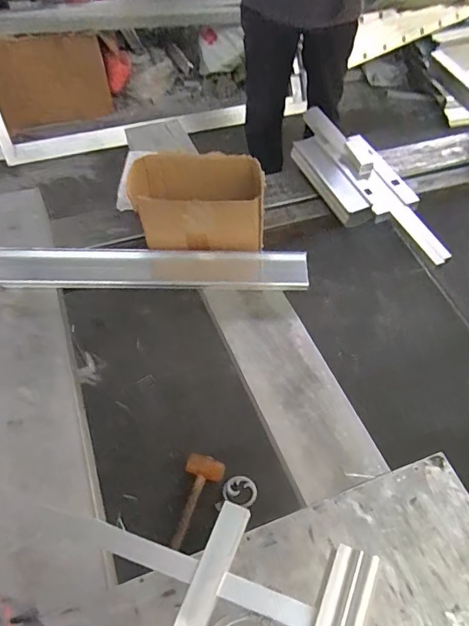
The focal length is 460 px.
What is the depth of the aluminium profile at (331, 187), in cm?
118.8
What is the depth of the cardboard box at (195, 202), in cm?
93.9
